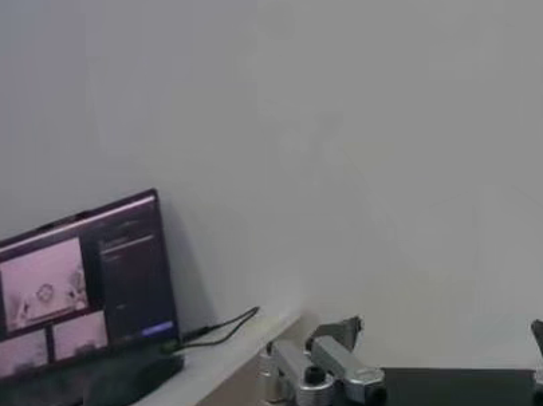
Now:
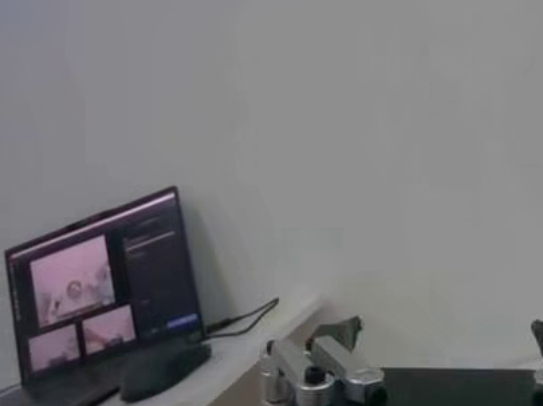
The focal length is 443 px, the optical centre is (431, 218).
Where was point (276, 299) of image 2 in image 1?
[256, 308]
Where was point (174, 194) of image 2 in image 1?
[154, 197]
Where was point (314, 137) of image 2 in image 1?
[301, 143]
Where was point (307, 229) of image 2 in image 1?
[291, 237]
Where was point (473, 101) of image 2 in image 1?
[464, 112]
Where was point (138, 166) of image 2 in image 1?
[119, 167]
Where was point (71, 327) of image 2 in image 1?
[41, 332]
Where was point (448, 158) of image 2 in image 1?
[436, 169]
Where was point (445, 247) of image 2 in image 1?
[431, 259]
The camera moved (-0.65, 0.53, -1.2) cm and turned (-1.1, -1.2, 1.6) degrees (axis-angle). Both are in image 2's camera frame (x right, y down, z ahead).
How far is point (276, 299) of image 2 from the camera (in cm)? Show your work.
Same point in image 1: (256, 308)
Lens distortion: small
With the camera's turn undone = (256, 308) rotated by (1.1, 1.2, -1.6) degrees = (270, 303)
Parallax in x = 270 − 276 = -6 px, too small to triangulate
Depth by eye ≈ 76.3 cm
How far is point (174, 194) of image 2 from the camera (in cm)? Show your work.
Same point in image 1: (154, 197)
Lens distortion: small
With the camera's turn undone = (154, 197) rotated by (1.1, 1.2, -1.6) degrees = (166, 196)
Parallax in x = 166 − 174 = -8 px, too small to triangulate
Depth by eye ≈ 74.6 cm
